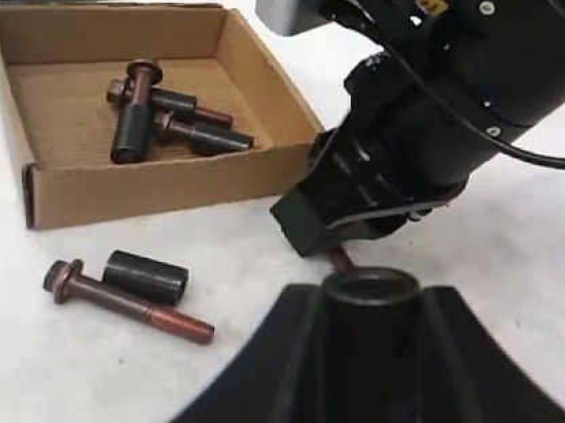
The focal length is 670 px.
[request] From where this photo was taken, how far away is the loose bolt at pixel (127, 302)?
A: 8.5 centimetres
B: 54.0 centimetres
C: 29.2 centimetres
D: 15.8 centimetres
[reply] C
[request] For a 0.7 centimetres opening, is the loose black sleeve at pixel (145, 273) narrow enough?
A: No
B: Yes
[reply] A
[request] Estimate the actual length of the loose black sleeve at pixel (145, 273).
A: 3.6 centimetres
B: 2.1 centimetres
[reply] A
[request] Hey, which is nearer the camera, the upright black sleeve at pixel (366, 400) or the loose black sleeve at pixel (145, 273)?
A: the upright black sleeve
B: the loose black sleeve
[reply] A
